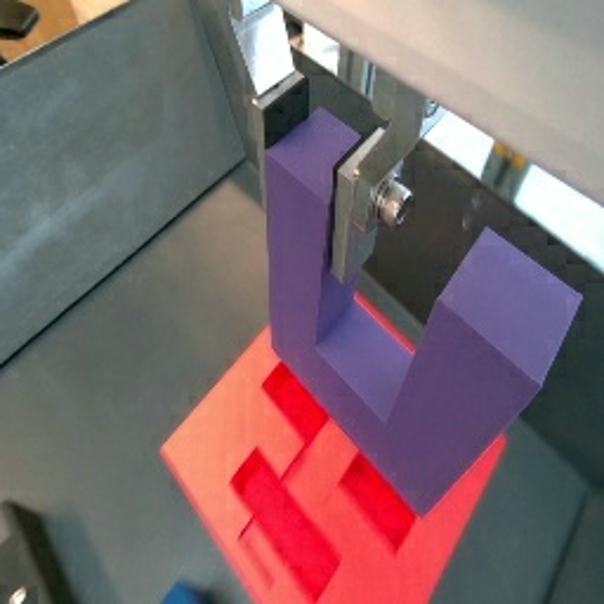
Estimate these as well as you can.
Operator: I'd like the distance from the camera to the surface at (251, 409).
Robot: 356mm
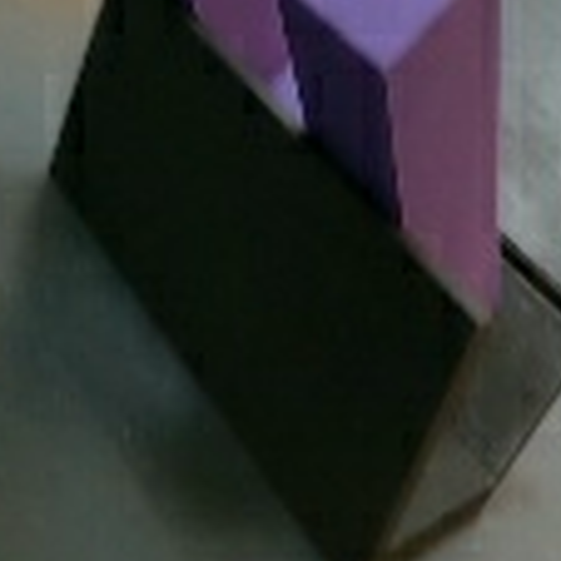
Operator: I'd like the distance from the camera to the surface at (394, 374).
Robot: 148mm
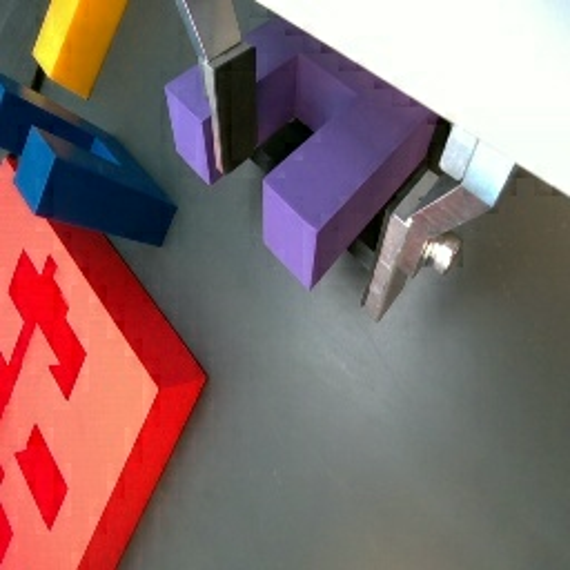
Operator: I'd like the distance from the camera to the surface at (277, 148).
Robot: 235mm
